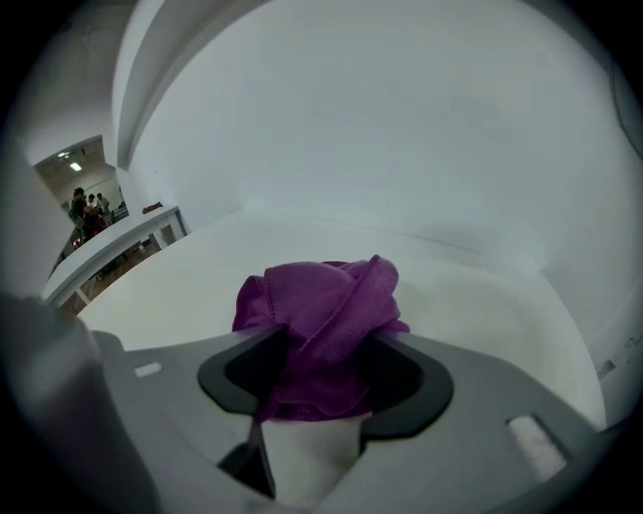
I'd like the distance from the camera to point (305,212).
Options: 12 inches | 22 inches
12 inches
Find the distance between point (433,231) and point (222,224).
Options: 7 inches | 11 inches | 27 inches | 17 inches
17 inches
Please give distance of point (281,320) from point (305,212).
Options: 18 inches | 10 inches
10 inches
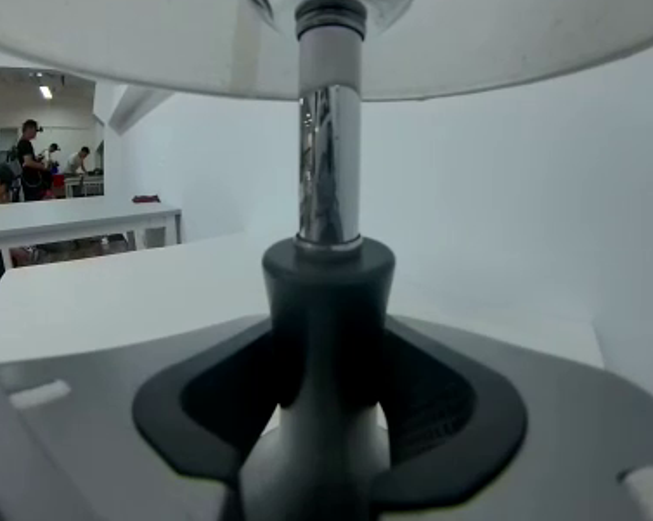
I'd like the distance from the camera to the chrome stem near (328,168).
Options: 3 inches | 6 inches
3 inches
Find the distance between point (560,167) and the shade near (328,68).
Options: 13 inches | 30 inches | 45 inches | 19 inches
13 inches
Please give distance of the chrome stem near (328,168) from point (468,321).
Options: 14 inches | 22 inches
14 inches
